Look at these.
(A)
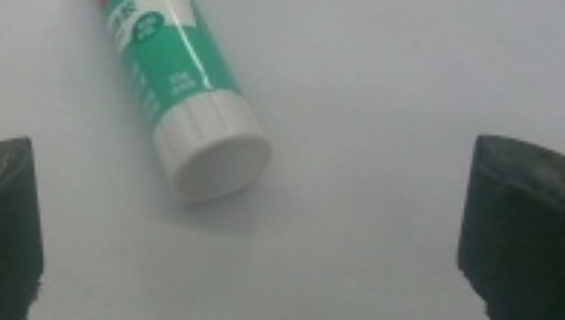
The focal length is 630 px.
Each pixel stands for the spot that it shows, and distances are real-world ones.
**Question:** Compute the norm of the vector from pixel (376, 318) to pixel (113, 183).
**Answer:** ~2.8 in

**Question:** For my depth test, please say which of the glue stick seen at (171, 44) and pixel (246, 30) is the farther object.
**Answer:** pixel (246, 30)

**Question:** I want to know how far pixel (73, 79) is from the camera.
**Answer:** ~6.9 in

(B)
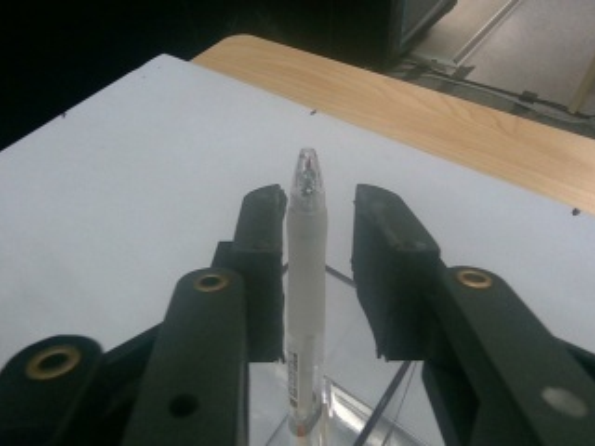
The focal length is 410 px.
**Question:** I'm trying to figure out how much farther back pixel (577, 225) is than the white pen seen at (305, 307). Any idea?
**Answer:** ~5.6 in

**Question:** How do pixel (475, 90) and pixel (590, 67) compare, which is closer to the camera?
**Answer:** pixel (590, 67)

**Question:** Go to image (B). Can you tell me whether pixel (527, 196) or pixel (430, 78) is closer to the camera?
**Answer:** pixel (527, 196)

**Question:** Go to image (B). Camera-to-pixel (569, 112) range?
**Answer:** ~53.2 in

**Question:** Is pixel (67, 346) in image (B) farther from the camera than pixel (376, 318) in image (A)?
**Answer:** no

